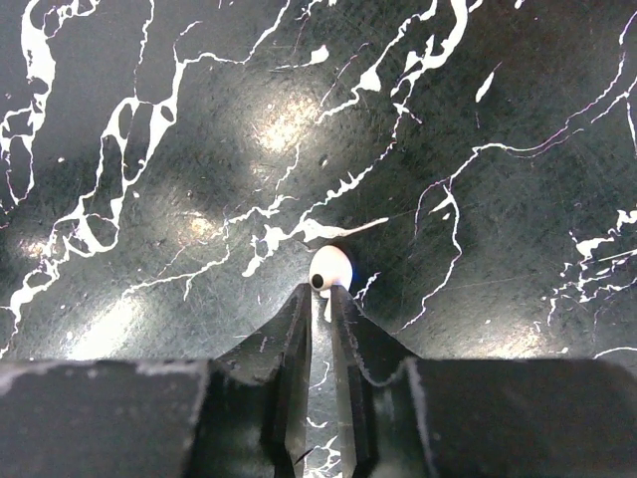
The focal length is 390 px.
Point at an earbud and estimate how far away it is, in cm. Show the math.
Location: (330, 268)
Endpoints: (315, 257), (347, 289)
Apparent size = sqrt((347 - 315)^2 + (289 - 257)^2) = 45 px
Actual size ≈ 1.8 cm
Depth = focal length * actual size / apparent size = 390 * 1.8 / 45 = 15.6 cm
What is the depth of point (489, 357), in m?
0.155
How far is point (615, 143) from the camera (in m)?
0.129
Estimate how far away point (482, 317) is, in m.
0.150
